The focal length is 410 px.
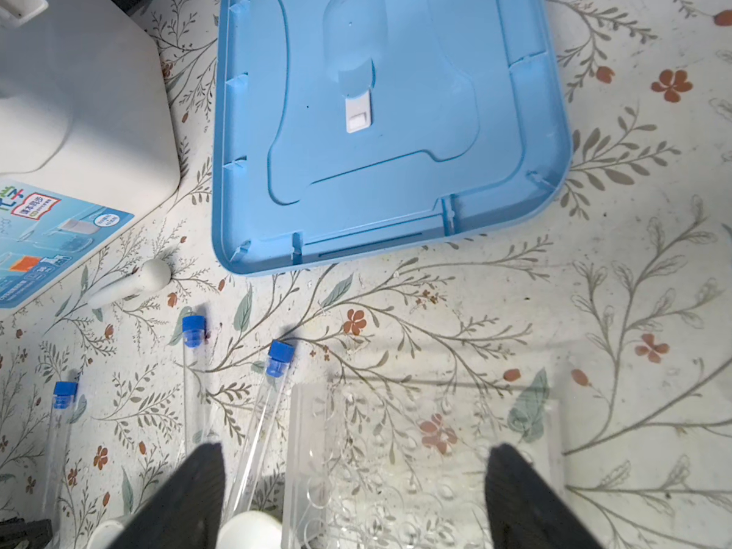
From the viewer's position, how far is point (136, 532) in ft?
0.23

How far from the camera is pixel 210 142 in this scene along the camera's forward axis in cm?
34.7

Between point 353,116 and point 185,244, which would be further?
point 185,244

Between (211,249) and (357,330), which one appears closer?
(357,330)

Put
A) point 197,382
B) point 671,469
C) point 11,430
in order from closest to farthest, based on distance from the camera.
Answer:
1. point 671,469
2. point 197,382
3. point 11,430

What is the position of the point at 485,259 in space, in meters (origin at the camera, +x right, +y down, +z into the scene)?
(0.066, -0.009, 0.233)

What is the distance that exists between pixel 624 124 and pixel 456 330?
0.443 feet

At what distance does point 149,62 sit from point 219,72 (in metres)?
0.10

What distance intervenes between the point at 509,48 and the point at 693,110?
0.327 ft

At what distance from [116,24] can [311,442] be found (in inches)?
14.49

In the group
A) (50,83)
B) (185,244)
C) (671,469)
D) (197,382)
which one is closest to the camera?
(671,469)

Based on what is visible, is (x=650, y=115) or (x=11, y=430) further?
(x=11, y=430)

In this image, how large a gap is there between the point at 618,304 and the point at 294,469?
182mm

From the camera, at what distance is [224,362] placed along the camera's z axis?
0.985ft

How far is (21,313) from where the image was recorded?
42.3 centimetres

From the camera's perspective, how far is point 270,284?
29.4 cm

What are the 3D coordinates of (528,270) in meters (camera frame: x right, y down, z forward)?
(0.086, -0.003, 0.222)

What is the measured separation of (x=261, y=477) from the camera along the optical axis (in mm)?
273

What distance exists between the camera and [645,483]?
0.623 ft

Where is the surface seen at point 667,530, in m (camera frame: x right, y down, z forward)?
(0.125, 0.099, 0.185)

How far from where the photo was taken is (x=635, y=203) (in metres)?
0.20

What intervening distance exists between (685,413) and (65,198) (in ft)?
1.29

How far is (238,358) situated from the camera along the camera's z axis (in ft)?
0.97
